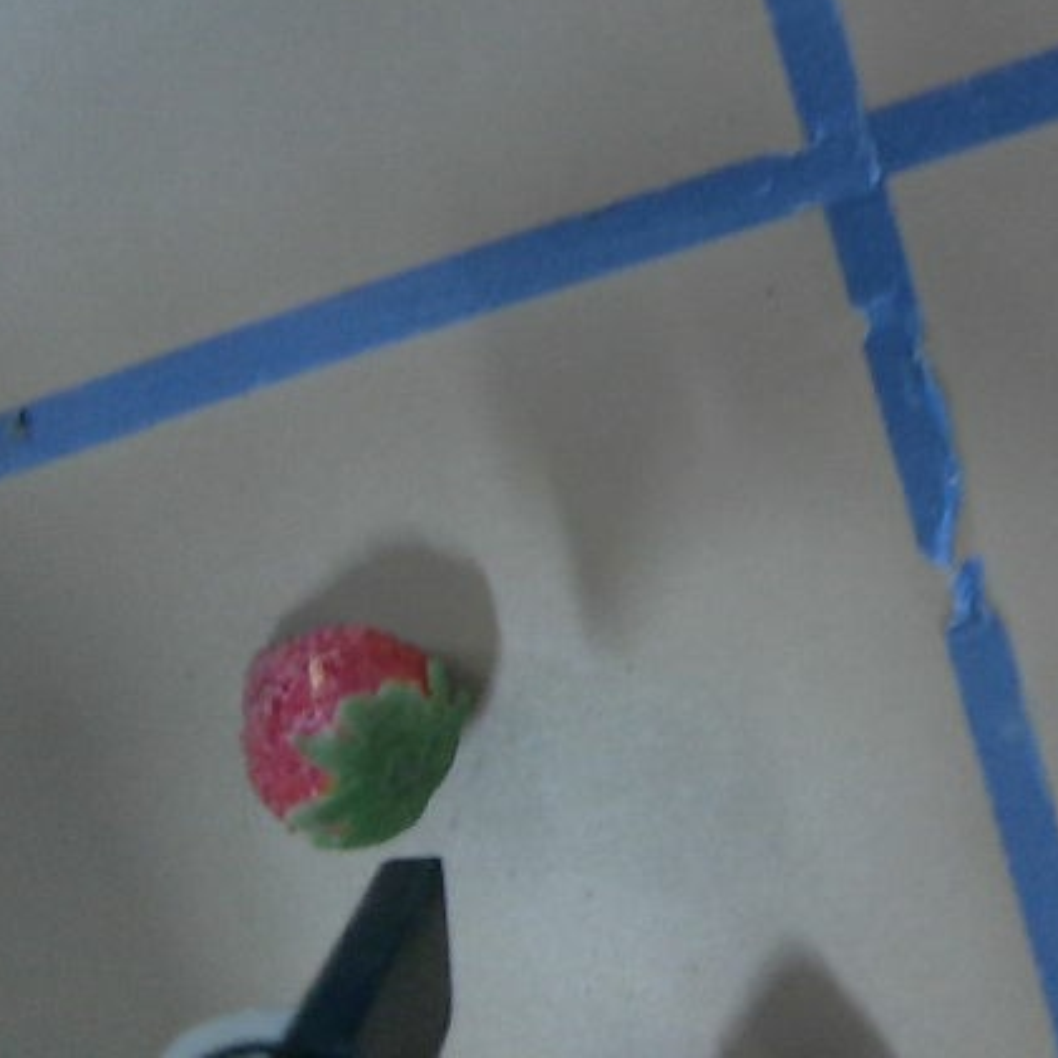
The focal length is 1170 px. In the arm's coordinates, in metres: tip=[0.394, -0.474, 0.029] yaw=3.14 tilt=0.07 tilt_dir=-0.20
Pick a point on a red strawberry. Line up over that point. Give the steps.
Red strawberry: pixel (353, 716)
Spot straight below the gripper: (796, 798)
Offset right in the image ≈ -0.061 m
Offset up in the image ≈ 0.022 m
Image right, in the arm's axes = (cos(yaw), sin(yaw)) = (cos(3.14), sin(3.14)) = (-1.000, 0.002)
Image up, in the arm's axes = (-sin(yaw), cos(yaw)) = (-0.002, -1.000)
Move = offset right × image right + offset up × image up = -0.061 × (-1.000, 0.002) + 0.022 × (-0.002, -1.000) = (0.061, -0.022) m
Target = tip + move = (0.394, -0.474) + (0.061, -0.022) = (0.455, -0.496) m
Length of the move = √(0.061² + (-0.022)²) = 0.065 m
Lined up already (within 0.02 m)? 0.065 ≥ 0.02, so no
